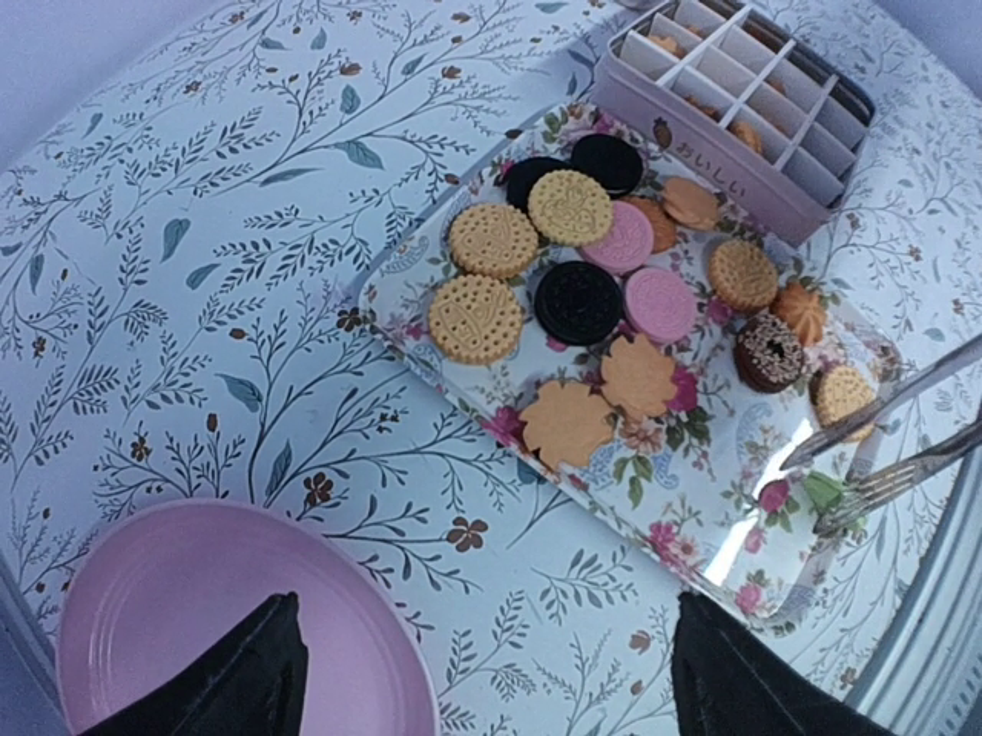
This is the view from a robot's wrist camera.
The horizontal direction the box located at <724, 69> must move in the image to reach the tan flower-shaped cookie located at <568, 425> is left.
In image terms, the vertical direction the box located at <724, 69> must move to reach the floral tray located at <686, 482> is down.
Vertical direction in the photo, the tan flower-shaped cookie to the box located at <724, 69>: up.
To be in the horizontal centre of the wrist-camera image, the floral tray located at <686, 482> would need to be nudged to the left.
